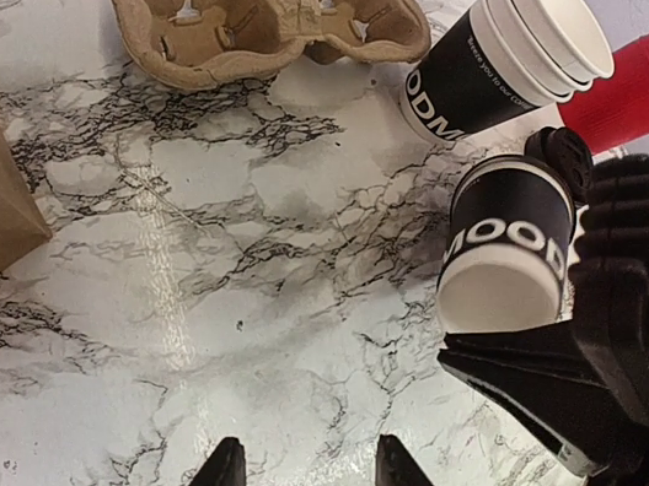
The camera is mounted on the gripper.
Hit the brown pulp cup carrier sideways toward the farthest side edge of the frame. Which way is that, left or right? right
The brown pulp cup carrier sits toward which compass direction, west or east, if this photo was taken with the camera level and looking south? east
